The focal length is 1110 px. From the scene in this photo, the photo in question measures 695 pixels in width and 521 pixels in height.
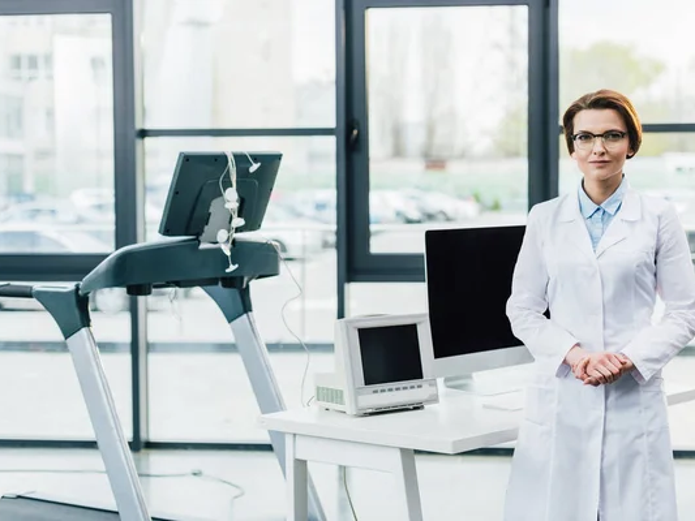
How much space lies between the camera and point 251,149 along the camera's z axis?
190 inches

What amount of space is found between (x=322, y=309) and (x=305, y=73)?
1.03 meters

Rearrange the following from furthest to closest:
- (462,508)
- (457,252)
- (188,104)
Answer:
(188,104), (462,508), (457,252)

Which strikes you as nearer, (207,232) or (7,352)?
(207,232)

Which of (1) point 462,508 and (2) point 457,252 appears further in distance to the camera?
(1) point 462,508

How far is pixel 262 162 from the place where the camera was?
10.9 ft

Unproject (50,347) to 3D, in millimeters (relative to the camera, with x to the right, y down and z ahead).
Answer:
(-1364, 398, 5120)

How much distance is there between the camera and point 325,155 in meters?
4.81

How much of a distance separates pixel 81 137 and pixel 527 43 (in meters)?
1.99

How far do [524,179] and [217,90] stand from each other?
54.7 inches

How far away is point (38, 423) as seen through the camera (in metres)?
5.07

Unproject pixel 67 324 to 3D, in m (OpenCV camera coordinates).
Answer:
(-0.80, 0.18, 3.19)

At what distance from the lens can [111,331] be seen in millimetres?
5063

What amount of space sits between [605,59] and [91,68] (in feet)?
7.29

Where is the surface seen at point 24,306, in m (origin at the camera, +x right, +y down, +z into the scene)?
(-1.47, 0.21, 5.09)

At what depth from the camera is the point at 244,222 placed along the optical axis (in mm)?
3247

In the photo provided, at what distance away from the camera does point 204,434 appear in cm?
498

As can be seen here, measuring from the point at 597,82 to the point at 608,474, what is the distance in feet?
8.78

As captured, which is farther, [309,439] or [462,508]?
[462,508]

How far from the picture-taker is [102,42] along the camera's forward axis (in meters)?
4.90

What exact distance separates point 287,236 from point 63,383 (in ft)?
4.13

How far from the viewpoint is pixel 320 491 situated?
4247 mm

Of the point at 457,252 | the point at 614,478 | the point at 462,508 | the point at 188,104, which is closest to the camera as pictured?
the point at 614,478
